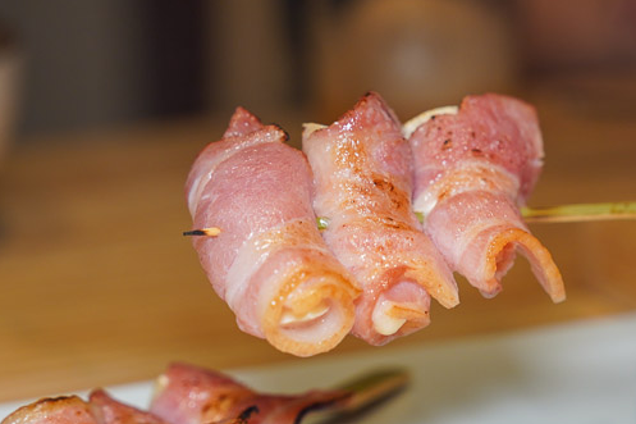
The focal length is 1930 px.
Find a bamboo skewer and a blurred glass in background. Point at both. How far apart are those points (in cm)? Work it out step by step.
Bamboo skewer: at (577, 212), depth: about 46.0 cm
Blurred glass in background: at (406, 17), depth: about 71.8 cm
Offset in the image plane: about 8.8 cm
Depth offset = 71.8 - 46.0 = 25.8 cm
Straight-line distance = sqrt(offset in the image plane^2 + depth offset^2) = sqrt(8.8^2 + 25.8^2) = 27.3 cm
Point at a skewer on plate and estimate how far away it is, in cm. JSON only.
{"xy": [318, 418], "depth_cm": 48.7}
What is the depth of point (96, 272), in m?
0.621
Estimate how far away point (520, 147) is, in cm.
45.0
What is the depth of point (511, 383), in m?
0.510
